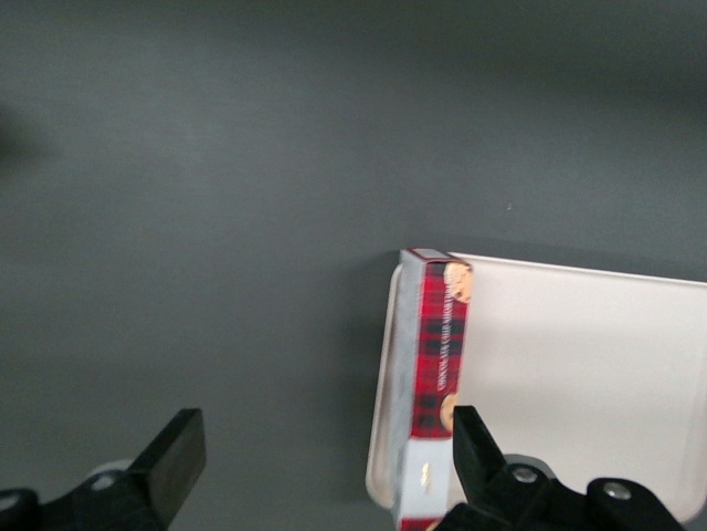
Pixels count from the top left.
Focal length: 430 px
Between pixel column 495, row 488 and the box at column 441, row 358, the nearer to the camera turns out to be pixel column 495, row 488.
Seen from the camera, the tray at column 574, row 365 lies at a depth of 16.9 inches.
The real-world distance between the box at column 441, row 358 and the tray at column 574, row 365 is approximately 7.9 inches.
The estimated depth of pixel column 401, row 235 from the camera is 15.8 inches.
From the viewpoint of this photo, pixel column 272, row 251 is 15.4 inches away.
Comparing how far pixel column 408, row 510 and pixel column 525, row 168 are from the camera, the nearer is pixel column 408, row 510.
